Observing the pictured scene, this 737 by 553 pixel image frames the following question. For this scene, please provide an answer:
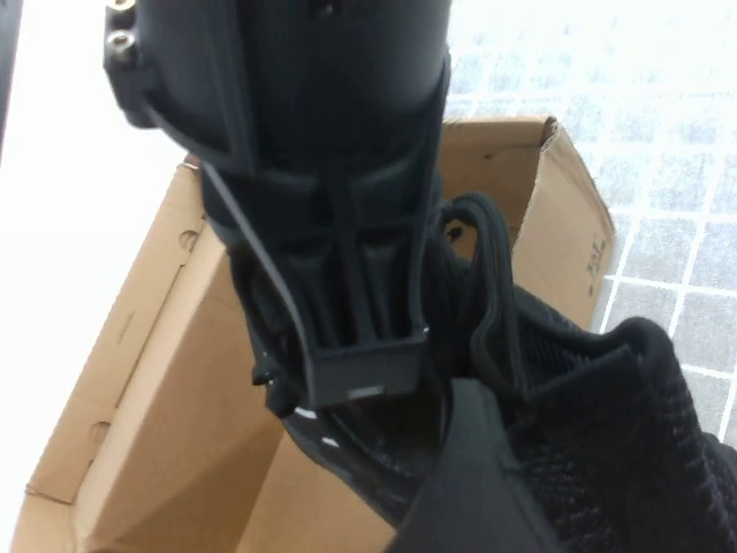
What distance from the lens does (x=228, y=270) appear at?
0.472 meters

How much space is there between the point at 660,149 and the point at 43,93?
46.4cm

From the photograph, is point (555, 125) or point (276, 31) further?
point (555, 125)

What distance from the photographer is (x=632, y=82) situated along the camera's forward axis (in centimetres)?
50.1

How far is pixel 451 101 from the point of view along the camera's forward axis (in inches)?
23.44

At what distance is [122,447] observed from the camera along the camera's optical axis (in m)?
0.443

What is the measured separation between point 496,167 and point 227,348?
0.707ft

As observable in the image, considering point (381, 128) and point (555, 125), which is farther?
point (555, 125)

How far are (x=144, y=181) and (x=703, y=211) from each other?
0.455 m

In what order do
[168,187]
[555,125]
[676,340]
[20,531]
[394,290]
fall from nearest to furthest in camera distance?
[394,290] → [555,125] → [676,340] → [20,531] → [168,187]

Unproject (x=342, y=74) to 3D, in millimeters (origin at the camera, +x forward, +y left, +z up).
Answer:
(110, 3, 34)

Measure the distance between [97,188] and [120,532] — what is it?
0.298 metres

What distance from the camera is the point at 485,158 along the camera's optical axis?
42.4cm

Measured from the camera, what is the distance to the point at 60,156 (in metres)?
0.575

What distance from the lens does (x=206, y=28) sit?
0.110m

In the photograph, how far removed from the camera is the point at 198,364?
0.463 meters

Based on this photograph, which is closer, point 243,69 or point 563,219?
point 243,69

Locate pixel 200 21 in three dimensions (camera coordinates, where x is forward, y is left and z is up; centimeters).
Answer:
(11.0, 2.5, 4.2)

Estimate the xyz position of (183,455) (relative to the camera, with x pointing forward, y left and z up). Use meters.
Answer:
(0.464, 0.119, -0.108)

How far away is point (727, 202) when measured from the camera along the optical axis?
0.428 meters

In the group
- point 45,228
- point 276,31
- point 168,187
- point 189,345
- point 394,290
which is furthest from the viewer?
point 168,187

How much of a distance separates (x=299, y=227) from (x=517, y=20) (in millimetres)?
526

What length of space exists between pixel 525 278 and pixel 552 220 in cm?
4.1
